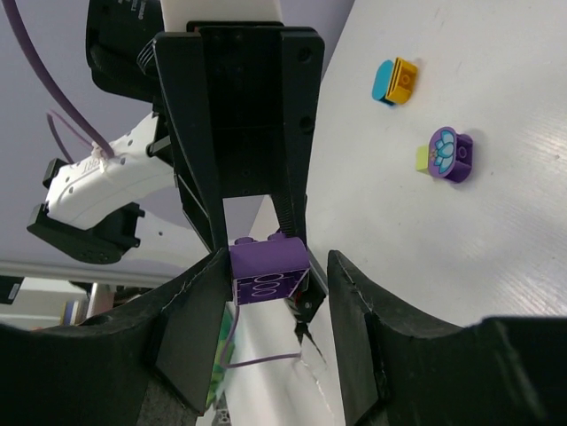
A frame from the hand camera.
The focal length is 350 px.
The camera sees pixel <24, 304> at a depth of 253.0 cm.
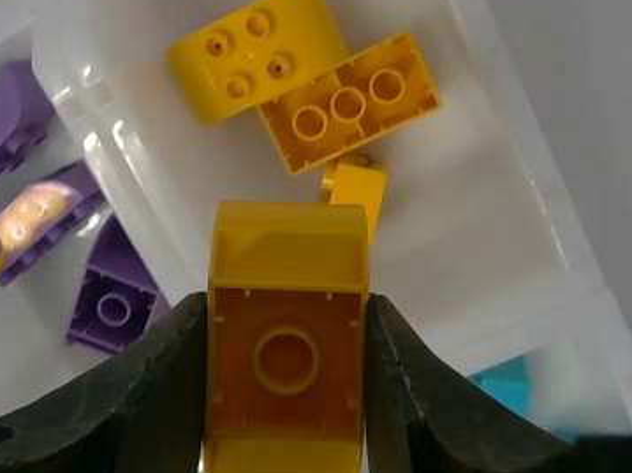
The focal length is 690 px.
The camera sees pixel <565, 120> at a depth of 27.8 cm.
